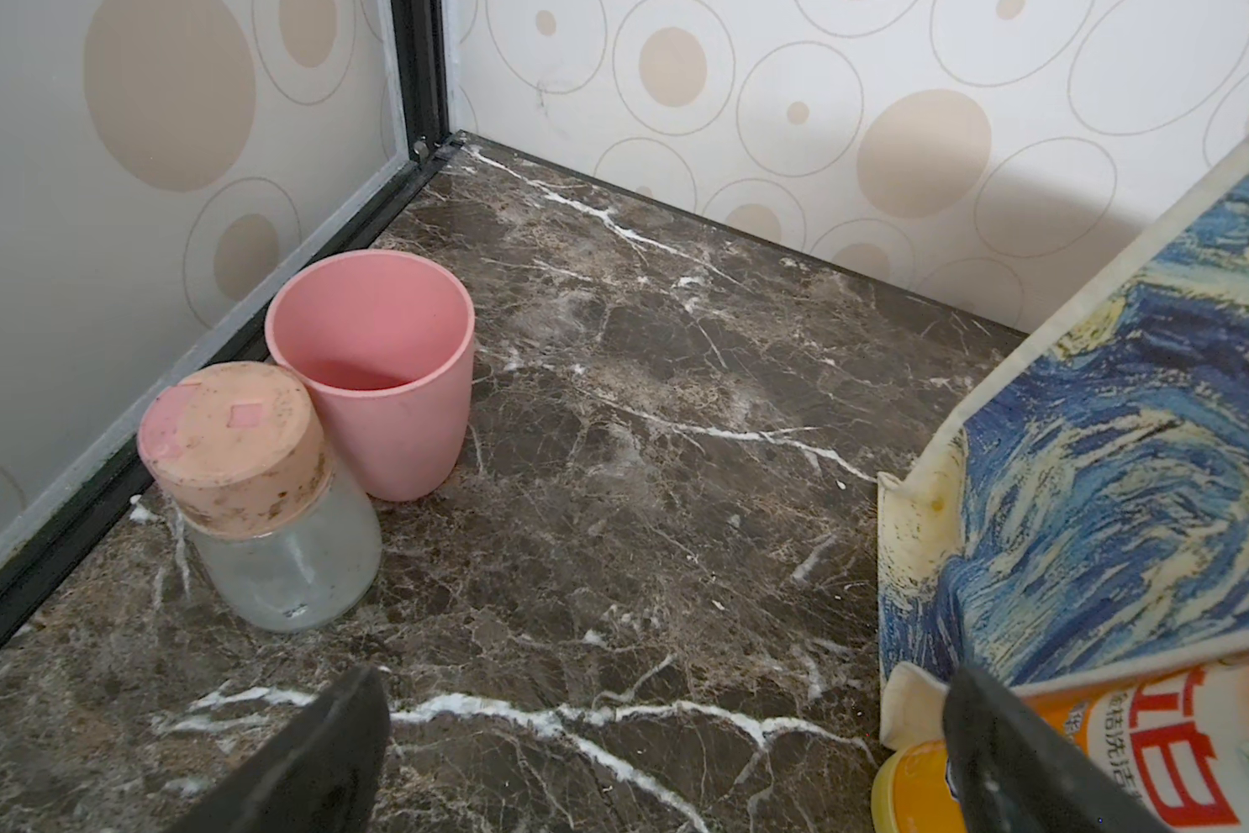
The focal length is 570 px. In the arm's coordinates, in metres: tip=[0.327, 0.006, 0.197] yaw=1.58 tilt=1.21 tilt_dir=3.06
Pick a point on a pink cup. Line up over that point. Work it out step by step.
Pink cup: pixel (370, 322)
Spot straight below the gripper: (553, 830)
Error right in the picture ≈ -0.116 m
Error up in the picture ≈ 0.173 m
Picture right, in the arm's axes = (cos(yaw), sin(yaw)) = (cos(1.58), sin(1.58)) = (-0.009, 1.000)
Picture up, in the arm's axes = (-sin(yaw), cos(yaw)) = (-1.000, -0.009)
Move = error right × picture right + error up × picture up = -0.116 × (-0.009, 1.000) + 0.173 × (-1.000, -0.009) = (-0.172, -0.118) m
New position = tip + move = (0.327, 0.006) + (-0.172, -0.118) = (0.155, -0.112) m
Length of the move = √((-0.172)² + (-0.118)²) = 0.209 m
Already lined up (within 0.02 m)? 0.209 ≥ 0.02, so no
